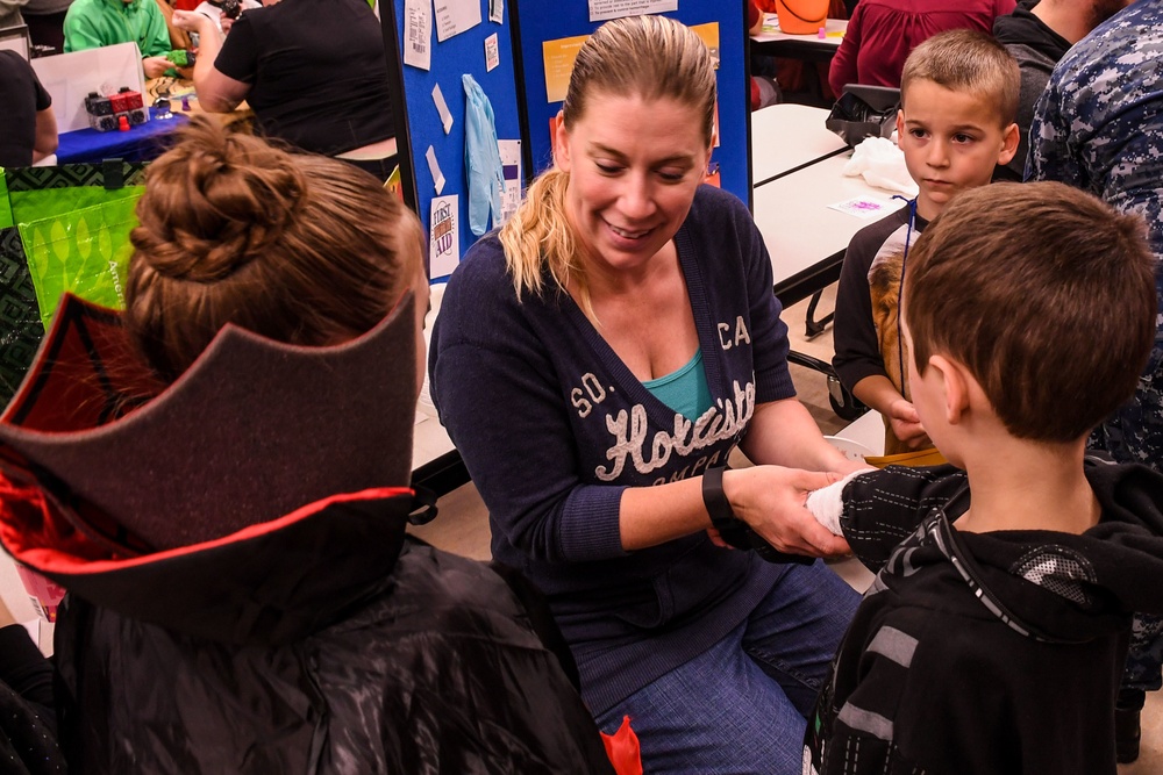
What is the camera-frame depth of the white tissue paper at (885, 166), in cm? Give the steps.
Edge pixels: (847, 161), (918, 192)
Real size across the view ≈ 25.0 cm
Size in pixels = √((918 − 847)² + (192 − 161)²) = 77 px
Focal length ≈ 980 px
Distance = focal length × real size / size in pixels = 980 × 25.0 / 77 = 318.2 cm
